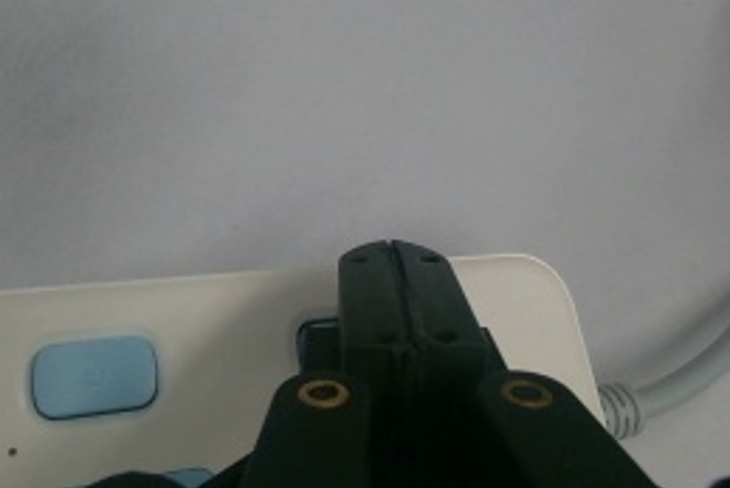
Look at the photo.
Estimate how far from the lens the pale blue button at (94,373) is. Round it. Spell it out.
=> ten centimetres
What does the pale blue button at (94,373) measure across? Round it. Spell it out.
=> one centimetre
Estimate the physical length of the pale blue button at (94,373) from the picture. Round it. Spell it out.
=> two centimetres
